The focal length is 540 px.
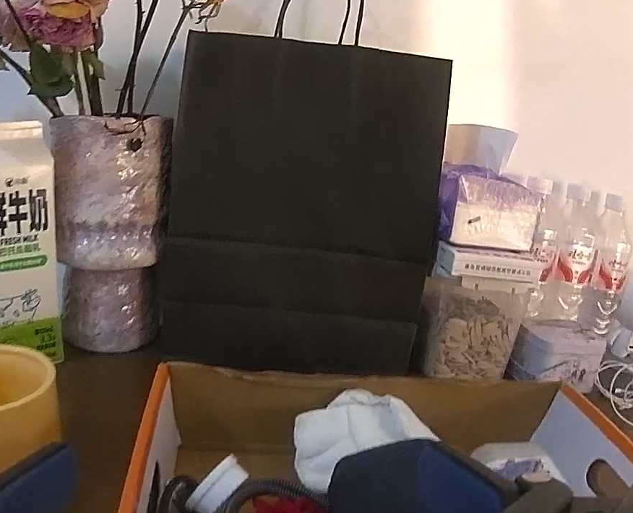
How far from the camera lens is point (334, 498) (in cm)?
28.1

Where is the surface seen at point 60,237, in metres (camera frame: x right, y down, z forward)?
(-0.245, -0.023, 0.478)

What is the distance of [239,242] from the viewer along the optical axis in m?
0.513

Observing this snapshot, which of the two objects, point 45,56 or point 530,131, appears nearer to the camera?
point 45,56

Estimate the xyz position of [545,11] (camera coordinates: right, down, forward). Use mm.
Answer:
(300, -318, 598)

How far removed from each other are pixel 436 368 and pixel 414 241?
0.469ft

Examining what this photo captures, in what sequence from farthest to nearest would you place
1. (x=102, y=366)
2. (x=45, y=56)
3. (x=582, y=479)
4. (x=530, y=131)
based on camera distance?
(x=530, y=131)
(x=102, y=366)
(x=45, y=56)
(x=582, y=479)

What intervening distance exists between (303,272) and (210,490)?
0.279 m

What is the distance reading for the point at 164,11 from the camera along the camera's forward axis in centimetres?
54.3

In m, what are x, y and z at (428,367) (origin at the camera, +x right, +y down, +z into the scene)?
(0.123, 0.117, 0.565)

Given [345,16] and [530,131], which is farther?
[530,131]

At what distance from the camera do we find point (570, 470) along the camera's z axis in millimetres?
372

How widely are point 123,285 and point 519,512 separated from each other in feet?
1.618

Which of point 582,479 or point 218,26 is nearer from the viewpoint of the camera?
point 582,479

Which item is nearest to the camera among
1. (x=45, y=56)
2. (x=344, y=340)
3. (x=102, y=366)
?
(x=45, y=56)

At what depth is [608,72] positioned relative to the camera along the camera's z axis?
0.626 m

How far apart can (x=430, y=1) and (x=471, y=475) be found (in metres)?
0.599

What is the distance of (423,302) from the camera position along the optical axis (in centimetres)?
56.8

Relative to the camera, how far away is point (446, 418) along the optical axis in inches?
16.04

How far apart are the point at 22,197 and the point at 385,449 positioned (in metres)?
0.366

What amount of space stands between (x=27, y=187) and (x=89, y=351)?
0.622 ft

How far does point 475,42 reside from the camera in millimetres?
599

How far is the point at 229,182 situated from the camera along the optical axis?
50.0 cm
